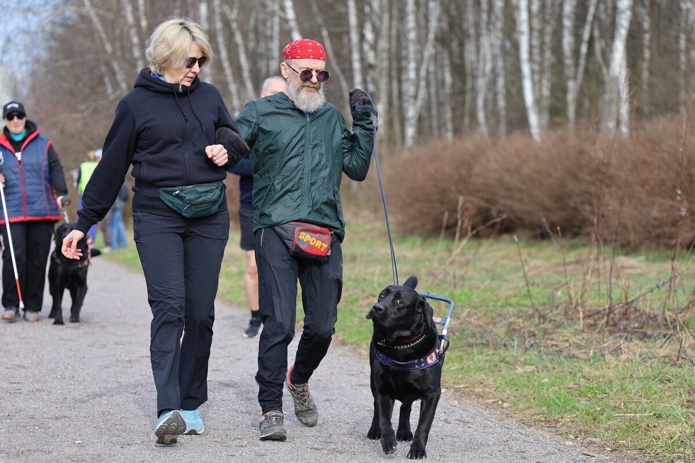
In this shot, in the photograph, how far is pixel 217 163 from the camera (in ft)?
14.7

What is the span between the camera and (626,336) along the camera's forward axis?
7.00m

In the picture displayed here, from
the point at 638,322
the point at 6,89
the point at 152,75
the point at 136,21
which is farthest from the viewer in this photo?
the point at 6,89

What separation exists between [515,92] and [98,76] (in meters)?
17.2

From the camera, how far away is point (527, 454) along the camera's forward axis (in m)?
4.49

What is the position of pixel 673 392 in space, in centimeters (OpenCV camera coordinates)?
(214, 106, 541)

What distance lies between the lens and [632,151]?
39.5 ft

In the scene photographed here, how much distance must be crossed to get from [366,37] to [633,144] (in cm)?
1374

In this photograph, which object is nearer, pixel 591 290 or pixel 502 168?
pixel 591 290

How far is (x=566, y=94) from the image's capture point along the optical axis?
1259 inches

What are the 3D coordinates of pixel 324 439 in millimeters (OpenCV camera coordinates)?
(-133, 1182, 4676)

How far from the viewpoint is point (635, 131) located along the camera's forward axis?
501 inches

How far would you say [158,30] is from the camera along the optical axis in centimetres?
443

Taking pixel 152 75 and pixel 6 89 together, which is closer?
pixel 152 75

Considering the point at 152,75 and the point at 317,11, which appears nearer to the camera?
the point at 152,75

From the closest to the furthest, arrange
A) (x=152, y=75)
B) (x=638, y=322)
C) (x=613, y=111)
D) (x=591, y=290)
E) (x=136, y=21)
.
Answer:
1. (x=152, y=75)
2. (x=638, y=322)
3. (x=591, y=290)
4. (x=613, y=111)
5. (x=136, y=21)

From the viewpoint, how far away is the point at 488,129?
66.6 feet

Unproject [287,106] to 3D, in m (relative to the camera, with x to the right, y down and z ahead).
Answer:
(-0.35, -0.72, 4.74)

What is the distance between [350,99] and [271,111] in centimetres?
48

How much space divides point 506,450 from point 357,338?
342cm

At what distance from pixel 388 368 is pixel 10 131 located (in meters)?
5.87

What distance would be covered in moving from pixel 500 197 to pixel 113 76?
1899 cm

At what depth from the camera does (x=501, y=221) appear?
16.2 meters
